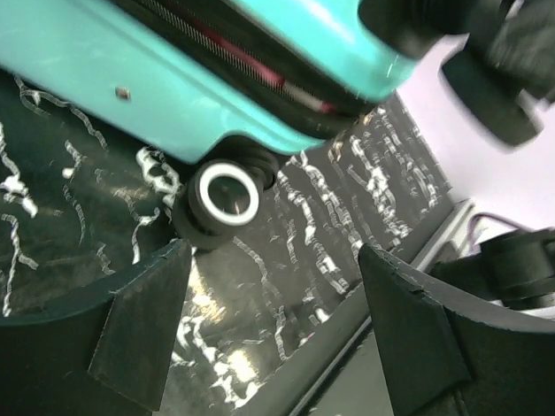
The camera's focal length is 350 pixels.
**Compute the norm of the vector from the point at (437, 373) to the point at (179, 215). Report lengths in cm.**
Going straight from the point at (437, 373) to the point at (179, 215) covers 18.9 cm.

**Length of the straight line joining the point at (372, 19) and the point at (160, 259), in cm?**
Going straight from the point at (372, 19) to the point at (160, 259) covers 15.8 cm.

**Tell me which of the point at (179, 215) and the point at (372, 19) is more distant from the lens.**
Of the two, the point at (179, 215) and the point at (372, 19), the farther is the point at (179, 215).

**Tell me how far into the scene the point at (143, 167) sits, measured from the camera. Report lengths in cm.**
The z-distance from the camera to the point at (143, 167) is 26.3 cm.

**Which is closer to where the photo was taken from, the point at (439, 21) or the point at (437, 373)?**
Of the point at (437, 373) and the point at (439, 21), the one nearer the lens is the point at (437, 373).

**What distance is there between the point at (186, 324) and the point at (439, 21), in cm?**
The 3D distance between the point at (186, 324) and the point at (439, 21) comes to 23.6 cm.

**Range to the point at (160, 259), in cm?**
In camera coordinates, the point at (160, 259) has a depth of 12.0 cm.

